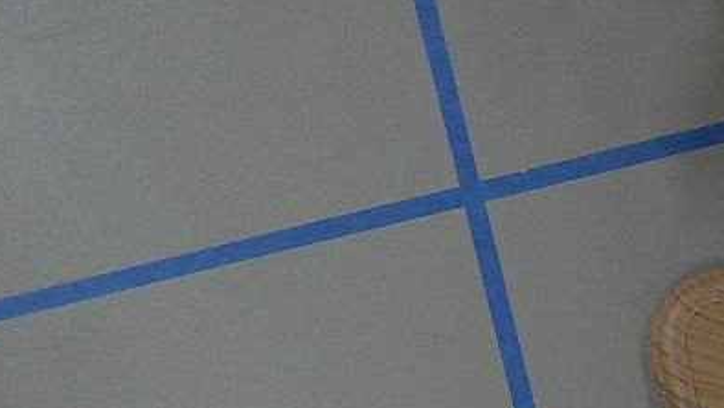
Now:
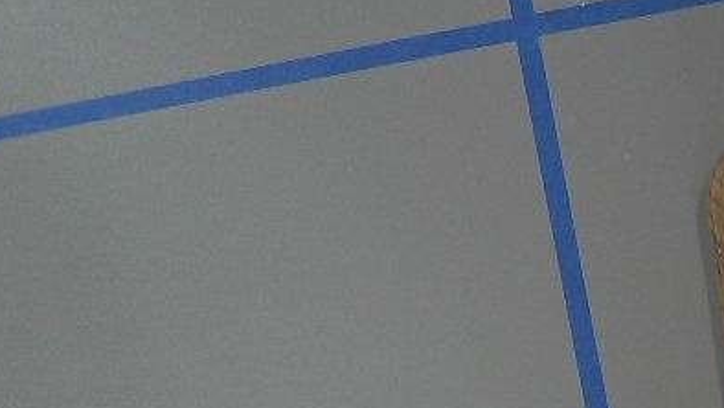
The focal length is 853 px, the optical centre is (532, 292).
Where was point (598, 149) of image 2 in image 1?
[545, 302]
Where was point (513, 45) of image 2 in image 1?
[461, 211]
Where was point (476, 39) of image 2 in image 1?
[427, 207]
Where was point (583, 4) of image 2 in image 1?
[524, 170]
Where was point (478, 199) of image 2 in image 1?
[437, 354]
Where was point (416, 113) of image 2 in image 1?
[375, 277]
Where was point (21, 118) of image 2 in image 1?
[10, 302]
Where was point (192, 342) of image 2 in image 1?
out of view
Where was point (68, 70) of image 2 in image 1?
[53, 256]
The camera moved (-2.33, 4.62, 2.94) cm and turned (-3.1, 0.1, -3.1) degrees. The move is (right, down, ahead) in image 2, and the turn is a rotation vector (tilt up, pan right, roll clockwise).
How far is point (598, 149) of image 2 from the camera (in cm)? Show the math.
In image 1: (545, 302)
Lens distortion: small
Corrected for the turn = (545, 302) rotated by (3.1, -0.1, 3.1) degrees = (544, 256)
Disparity in y = 256 − 149 = 107 px
Pixels from centre = 256 − 292 = -36 px
Depth = (focal length × move down − pixels from centre × move ahead) / disparity = (853 × 4.62 − (-36) × 2.94) / 107 = (3940.86 − (-105.84)) / 107 = 4046.7 / 107 = 37.8 cm
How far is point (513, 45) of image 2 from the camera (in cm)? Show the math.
In image 1: (461, 211)
Lens distortion: small
Corrected for the turn = (461, 211) rotated by (3.1, -0.1, 3.1) degrees = (465, 160)
Disparity in y = 160 − 45 = 115 px
Pixels from centre = 160 − 292 = -132 px
Depth = (focal length × move down − pixels from centre × move ahead) / disparity = (853 × 4.62 − (-132) × 2.94) / 115 = (3940.86 − (-388.08)) / 115 = 4328.94 / 115 = 37.6 cm
